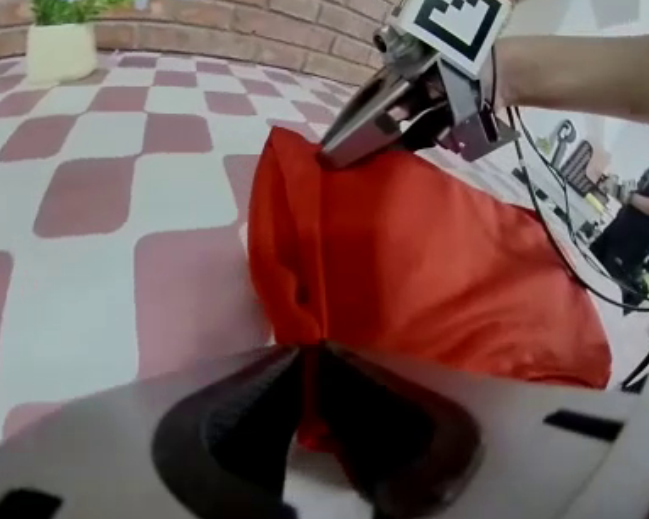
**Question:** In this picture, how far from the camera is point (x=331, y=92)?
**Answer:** 0.477 metres.

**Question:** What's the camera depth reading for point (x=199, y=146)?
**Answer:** 0.202 metres.

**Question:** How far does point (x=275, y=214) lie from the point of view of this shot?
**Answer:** 0.159 metres.

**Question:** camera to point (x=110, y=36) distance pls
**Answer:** 0.270 metres.

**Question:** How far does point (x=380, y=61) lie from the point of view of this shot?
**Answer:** 0.579 metres.

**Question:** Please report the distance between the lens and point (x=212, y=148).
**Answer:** 0.208 metres.

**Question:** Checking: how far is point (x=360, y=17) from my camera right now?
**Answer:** 0.453 metres.

